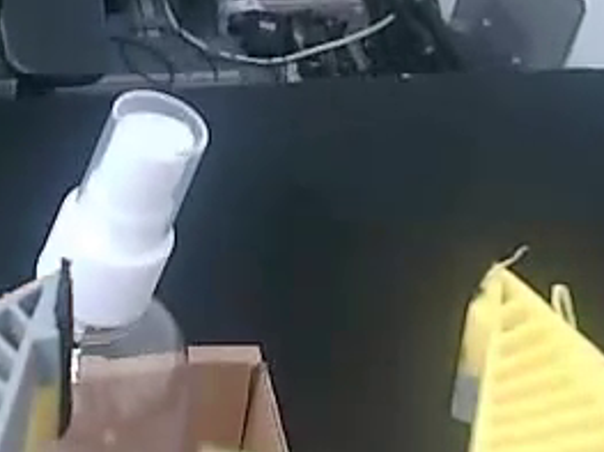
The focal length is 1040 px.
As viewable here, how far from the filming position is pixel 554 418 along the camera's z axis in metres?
0.106

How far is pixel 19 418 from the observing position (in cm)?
10.2

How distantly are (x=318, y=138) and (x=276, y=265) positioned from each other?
0.262 ft

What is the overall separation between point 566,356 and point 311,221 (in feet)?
0.951

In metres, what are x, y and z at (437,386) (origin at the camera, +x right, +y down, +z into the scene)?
(0.043, 0.051, 0.351)

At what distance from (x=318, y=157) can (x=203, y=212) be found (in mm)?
62

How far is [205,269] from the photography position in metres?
0.375

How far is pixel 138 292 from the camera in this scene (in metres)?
0.185

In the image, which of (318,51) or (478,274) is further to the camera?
(318,51)

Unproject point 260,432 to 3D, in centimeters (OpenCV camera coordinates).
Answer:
(-1.1, 5.3, 27.4)

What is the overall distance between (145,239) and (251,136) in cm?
26.2

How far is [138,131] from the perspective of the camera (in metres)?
0.172

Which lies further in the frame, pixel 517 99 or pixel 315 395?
pixel 517 99

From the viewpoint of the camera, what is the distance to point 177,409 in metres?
0.223

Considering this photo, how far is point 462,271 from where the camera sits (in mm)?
392

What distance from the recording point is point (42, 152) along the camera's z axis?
0.413m

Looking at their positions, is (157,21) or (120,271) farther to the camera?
(157,21)

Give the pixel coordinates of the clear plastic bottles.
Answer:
(109,448)
